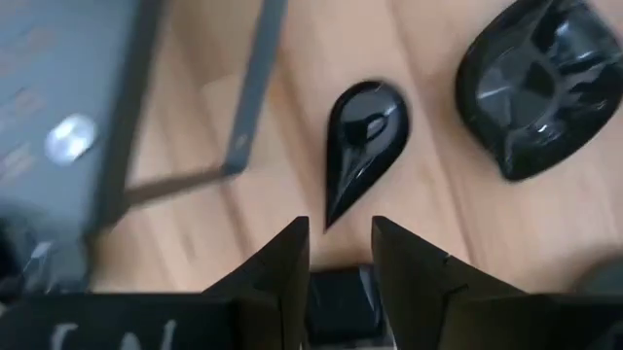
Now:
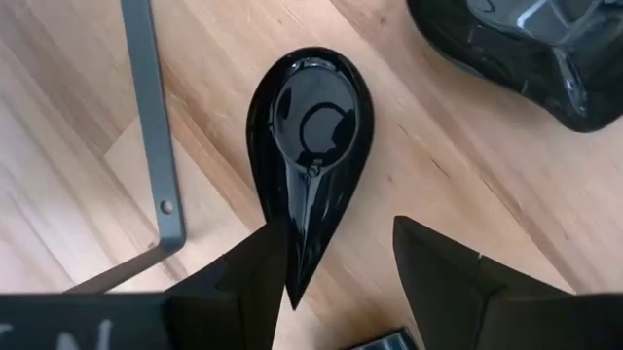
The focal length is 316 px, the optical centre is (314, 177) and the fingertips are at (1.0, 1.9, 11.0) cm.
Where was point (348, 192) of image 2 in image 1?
[376, 176]
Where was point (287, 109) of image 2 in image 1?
[356, 110]
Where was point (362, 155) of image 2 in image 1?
[391, 160]
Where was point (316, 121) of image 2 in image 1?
[372, 124]
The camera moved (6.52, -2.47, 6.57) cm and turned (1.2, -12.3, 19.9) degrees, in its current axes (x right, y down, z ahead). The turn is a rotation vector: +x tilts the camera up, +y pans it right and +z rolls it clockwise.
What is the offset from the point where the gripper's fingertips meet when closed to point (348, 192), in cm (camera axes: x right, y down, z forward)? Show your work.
In image 1: (376, 176)
Lens distortion: small
Corrected for the turn = (376, 176) rotated by (-1.2, 12.3, -19.9) degrees = (446, 148)
Shift in x = 446 - 348 = 98 px
Pixels from centre = 446 - 314 = 132 px
Depth = (focal length * move right - pixels from centre * move ahead) / shift = (316 * 6.52 - 132 * 6.57) / 98 = (2060.32 - 867.24) / 98 = 1193.08 / 98 = 12.2 cm
Right of the camera = (x - centre x) * depth / focal length = (348 - 314) * 12.2 / 316 = 1.3 cm
Down from the camera = (y - centre y) * depth / focal length = (192 - 177) * 12.2 / 316 = 0.6 cm
Offset = (right, down, depth) - fingertips = (1.3, 0.6, 12.2) - (1.0, 1.9, 11.0) = (0.3, -1.3, 1.2) cm
Between the fingers? no
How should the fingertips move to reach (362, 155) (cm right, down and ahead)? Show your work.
In image 1: (391, 160)
Lens distortion: small
Corrected for the turn = (391, 160) rotated by (-1.2, 12.3, -19.9) degrees = (456, 126)
Shift in x = 456 - 362 = 94 px
Pixels from centre = 456 - 314 = 142 px
Depth = (focal length * move right - pixels from centre * move ahead) / shift = (316 * 6.52 - 142 * 6.57) / 94 = (2060.32 - 932.94) / 94 = 1127.38 / 94 = 12.0 cm
Right of the camera = (x - centre x) * depth / focal length = (362 - 314) * 12.0 / 316 = 1.8 cm
Down from the camera = (y - centre y) * depth / focal length = (155 - 177) * 12.0 / 316 = -0.8 cm
Offset = (right, down, depth) - fingertips = (1.8, -0.8, 12.0) - (1.0, 1.9, 11.0) = (0.8, -2.7, 1.0) cm
Between the fingers? no
